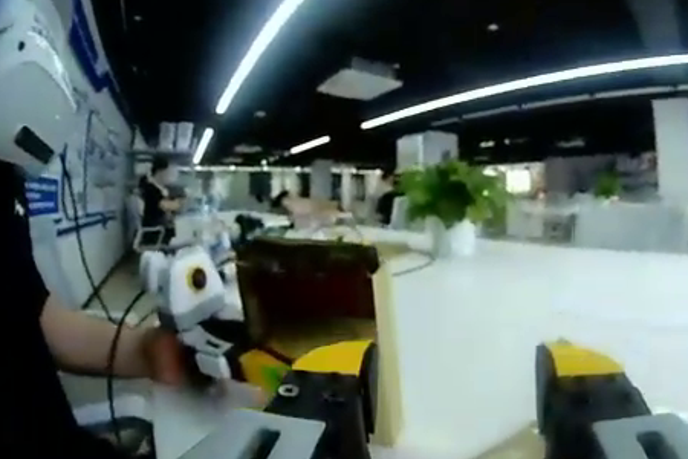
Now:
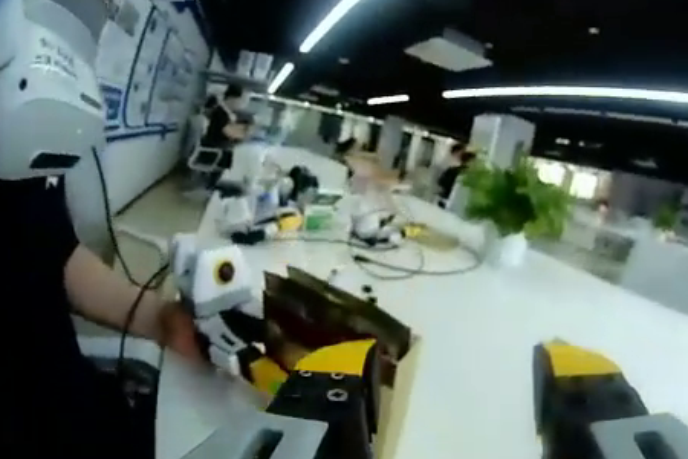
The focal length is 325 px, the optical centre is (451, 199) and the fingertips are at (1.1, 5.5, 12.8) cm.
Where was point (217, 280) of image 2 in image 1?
[192, 288]
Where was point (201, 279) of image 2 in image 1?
[176, 289]
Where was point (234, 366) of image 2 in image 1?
[223, 368]
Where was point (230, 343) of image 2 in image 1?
[215, 346]
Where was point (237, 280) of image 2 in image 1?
[210, 287]
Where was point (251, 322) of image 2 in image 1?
[231, 325]
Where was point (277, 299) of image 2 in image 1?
[250, 266]
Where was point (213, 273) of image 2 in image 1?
[186, 281]
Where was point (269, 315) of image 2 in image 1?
[247, 293]
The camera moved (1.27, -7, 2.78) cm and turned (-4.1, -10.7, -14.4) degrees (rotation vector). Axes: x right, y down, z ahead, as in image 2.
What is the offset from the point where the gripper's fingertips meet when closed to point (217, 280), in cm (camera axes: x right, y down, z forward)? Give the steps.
Match in image 1: (192, 288)
Lens distortion: too large to triangulate
Estimated depth ~ 24.6 cm
Right of the camera ~ -22.5 cm
Down from the camera ~ 7.8 cm
From the fingertips = (right, down, depth) - fingertips = (-22.5, 7.8, 24.6) - (1.1, 5.5, 12.8) = (-23.6, 2.3, 11.8) cm
Is that point where the fingertips would close? no
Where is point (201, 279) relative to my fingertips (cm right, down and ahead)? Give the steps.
Match in image 1: (176, 289)
Lens distortion: too large to triangulate
Estimated depth ~ 23.0 cm
Right of the camera ~ -23.4 cm
Down from the camera ~ 7.4 cm
From the fingertips = (right, down, depth) - fingertips = (-23.4, 7.4, 23.0) - (1.1, 5.5, 12.8) = (-24.5, 1.9, 10.2) cm
Is that point where the fingertips would close? no
